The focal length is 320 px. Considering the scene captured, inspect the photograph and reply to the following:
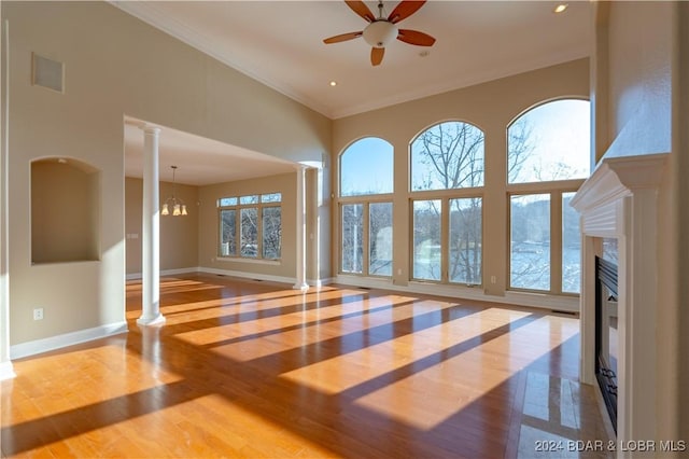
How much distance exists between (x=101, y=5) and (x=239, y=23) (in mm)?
1630

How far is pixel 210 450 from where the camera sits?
6.36 feet

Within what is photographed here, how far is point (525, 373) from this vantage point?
9.89ft

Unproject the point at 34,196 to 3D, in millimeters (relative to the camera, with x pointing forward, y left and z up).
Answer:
(3750, 3615, 383)

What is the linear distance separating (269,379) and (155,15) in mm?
4907

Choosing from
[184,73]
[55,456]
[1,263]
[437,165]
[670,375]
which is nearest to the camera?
[670,375]

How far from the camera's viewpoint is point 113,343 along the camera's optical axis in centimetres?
376

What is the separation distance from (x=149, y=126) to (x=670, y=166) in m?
5.28

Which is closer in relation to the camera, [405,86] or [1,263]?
[1,263]

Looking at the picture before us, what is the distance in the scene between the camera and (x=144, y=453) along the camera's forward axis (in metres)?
1.91

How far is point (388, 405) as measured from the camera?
2463 millimetres

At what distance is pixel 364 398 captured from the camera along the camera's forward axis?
8.44ft

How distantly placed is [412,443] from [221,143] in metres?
5.08

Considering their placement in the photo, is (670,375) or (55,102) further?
(55,102)

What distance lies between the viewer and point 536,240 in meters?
5.73

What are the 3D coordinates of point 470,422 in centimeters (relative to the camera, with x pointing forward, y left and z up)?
(225, -89, -136)

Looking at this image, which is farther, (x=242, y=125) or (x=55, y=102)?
(x=242, y=125)

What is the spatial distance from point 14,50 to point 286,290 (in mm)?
5458

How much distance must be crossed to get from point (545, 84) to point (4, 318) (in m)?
7.86

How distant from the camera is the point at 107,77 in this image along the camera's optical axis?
3982 millimetres

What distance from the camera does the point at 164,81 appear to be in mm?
4562

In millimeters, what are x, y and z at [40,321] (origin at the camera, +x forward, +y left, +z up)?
(3486, 3302, -999)

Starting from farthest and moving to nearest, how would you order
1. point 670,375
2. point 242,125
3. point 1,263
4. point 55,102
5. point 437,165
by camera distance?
point 437,165
point 242,125
point 55,102
point 1,263
point 670,375
